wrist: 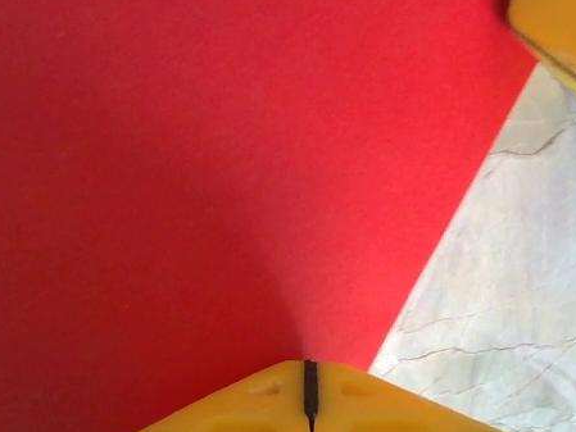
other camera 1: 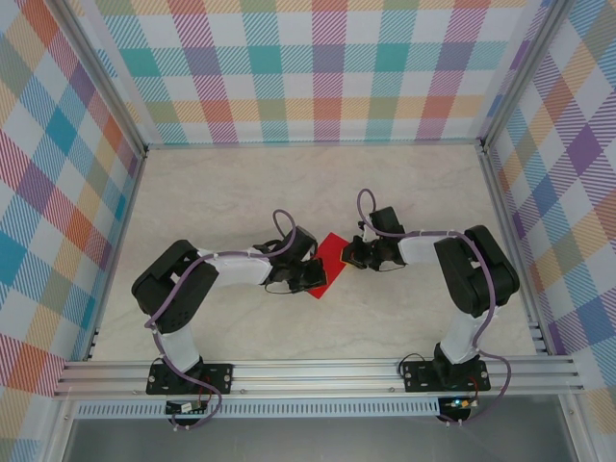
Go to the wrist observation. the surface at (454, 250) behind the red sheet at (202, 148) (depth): 0.043 meters
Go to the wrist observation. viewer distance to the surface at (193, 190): 0.072 meters
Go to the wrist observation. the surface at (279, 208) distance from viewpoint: 0.081 meters
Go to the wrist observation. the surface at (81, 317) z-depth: 0.069 meters
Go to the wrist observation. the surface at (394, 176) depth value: 0.094 meters
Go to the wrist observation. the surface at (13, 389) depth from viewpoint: 0.068 meters
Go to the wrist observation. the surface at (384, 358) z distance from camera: 0.112 meters
